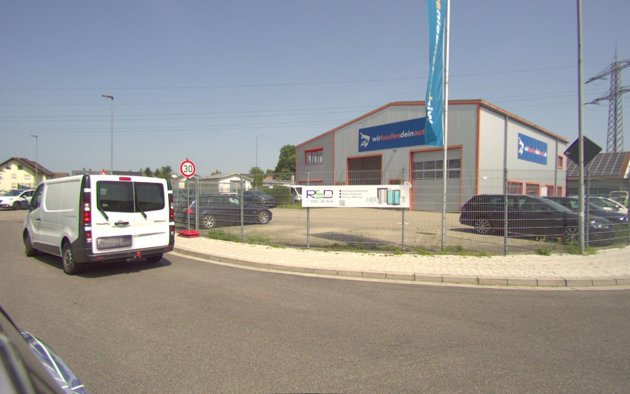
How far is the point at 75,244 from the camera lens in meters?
6.40

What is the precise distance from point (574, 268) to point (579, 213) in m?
2.69

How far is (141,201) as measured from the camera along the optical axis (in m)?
8.36

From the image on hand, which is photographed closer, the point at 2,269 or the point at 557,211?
the point at 2,269

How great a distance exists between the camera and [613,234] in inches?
353

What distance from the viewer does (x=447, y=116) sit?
8361mm

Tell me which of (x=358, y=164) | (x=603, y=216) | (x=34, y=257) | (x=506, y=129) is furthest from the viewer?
(x=358, y=164)

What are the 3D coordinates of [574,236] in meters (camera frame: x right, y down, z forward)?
(7.94, 1.18, 9.82)

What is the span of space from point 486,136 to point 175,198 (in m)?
21.9

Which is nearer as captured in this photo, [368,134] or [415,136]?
[415,136]

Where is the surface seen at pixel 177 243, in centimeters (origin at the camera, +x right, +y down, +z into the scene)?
(-280, 97, 690)

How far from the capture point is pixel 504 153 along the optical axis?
24.8 meters

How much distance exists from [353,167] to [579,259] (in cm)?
2755

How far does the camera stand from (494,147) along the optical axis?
23.7 metres

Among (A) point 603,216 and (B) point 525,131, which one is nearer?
(A) point 603,216

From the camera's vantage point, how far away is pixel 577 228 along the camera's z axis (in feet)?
31.7

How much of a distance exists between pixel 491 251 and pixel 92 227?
359 inches

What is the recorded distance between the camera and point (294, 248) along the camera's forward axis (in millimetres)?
9043

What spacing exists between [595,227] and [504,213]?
284cm

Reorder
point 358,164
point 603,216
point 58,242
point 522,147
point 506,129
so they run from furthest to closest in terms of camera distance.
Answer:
point 358,164, point 522,147, point 506,129, point 603,216, point 58,242

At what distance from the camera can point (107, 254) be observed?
19.1 feet

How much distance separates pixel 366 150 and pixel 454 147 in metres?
8.01

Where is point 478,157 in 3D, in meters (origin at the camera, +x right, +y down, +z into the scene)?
(11.24, -2.49, 21.89)
